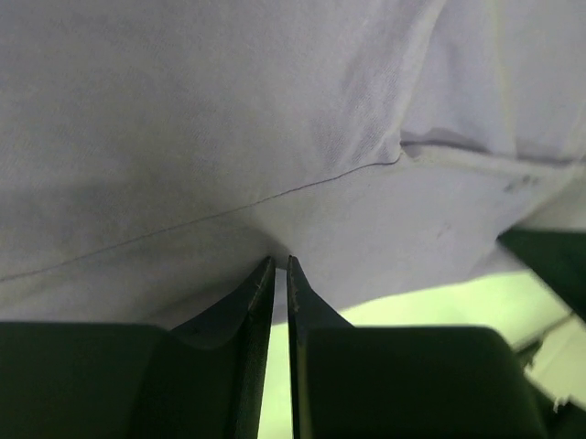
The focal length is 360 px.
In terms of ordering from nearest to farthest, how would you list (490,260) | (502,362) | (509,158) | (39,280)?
(502,362)
(39,280)
(509,158)
(490,260)

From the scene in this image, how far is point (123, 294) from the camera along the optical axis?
126mm

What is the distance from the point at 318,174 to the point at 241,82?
0.156 ft

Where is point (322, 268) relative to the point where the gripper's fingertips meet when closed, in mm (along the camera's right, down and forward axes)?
(20, 5, 25)

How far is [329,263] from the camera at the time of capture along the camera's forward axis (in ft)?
0.575

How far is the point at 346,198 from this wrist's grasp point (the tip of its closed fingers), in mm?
41

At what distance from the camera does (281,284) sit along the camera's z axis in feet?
0.540

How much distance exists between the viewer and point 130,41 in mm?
92

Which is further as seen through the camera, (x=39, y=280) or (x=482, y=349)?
(x=39, y=280)

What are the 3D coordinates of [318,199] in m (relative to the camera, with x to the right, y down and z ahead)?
(0.010, -0.010, 0.149)

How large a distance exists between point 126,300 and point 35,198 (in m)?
0.046

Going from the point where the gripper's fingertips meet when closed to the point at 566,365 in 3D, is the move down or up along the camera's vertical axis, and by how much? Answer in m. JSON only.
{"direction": "down", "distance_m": 0.255}

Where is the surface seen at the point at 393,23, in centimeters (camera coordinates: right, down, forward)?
(3.5, -7.0, 12.4)

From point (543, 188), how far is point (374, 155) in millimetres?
179

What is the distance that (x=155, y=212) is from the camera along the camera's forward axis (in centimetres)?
11.7

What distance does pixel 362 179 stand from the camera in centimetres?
15.7

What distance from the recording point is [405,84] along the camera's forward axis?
0.463 ft

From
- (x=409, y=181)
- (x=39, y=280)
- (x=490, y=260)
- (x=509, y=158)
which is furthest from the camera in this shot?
(x=490, y=260)

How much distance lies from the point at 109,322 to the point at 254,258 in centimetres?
5.9

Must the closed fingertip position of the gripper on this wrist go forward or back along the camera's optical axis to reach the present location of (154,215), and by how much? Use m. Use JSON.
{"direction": "back", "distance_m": 0.032}

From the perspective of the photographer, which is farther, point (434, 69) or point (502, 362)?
point (434, 69)

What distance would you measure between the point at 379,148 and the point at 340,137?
2.1cm

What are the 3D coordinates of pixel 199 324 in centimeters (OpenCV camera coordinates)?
(-2.1, 2.3, 8.0)

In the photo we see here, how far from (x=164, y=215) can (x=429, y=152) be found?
123 mm

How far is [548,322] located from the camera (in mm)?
507

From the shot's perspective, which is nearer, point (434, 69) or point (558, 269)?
point (434, 69)

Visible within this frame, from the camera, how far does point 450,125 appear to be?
6.78 inches
